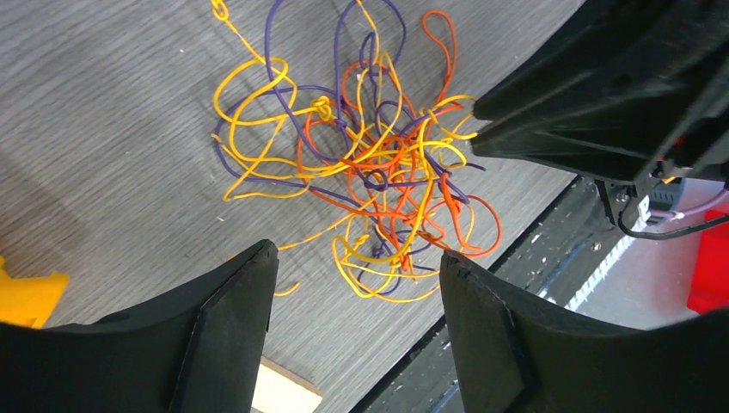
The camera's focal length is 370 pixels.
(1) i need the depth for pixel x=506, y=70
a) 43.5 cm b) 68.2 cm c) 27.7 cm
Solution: c) 27.7 cm
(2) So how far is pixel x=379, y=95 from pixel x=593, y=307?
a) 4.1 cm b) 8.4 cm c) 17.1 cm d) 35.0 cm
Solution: d) 35.0 cm
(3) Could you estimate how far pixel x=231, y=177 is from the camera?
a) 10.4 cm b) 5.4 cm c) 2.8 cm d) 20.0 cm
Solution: d) 20.0 cm
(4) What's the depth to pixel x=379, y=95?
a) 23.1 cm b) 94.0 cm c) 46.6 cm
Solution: a) 23.1 cm
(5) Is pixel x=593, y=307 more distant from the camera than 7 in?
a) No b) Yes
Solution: b) Yes
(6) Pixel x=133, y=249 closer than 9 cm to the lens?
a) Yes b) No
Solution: b) No
